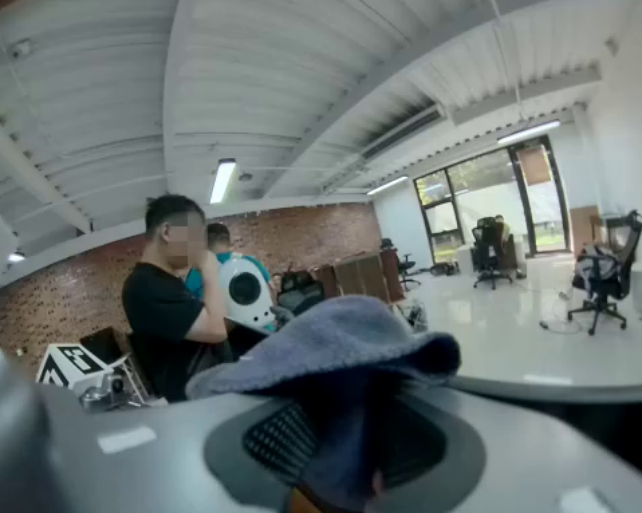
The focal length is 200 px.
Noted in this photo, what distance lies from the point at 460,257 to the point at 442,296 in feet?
4.507

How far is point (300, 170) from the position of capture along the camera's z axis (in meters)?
3.585

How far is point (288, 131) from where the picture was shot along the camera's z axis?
2413 millimetres

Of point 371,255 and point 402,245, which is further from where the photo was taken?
point 402,245

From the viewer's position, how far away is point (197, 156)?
7.343 feet

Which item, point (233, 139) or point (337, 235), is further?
point (337, 235)

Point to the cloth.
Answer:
(331, 334)

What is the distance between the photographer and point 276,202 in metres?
4.191

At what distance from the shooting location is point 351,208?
17.112ft

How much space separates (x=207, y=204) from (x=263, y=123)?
6.630 ft

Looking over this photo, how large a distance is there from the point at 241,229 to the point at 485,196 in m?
5.215

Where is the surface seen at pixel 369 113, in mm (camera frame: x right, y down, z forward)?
(567, -1871, 2303)

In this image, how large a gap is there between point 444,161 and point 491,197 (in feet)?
4.434

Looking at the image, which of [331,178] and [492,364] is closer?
[492,364]

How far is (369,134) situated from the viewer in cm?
285.8

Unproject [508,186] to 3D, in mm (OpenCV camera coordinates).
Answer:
(3923, -1637, 3160)

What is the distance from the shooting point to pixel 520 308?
5.358 feet

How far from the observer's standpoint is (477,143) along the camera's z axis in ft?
10.653
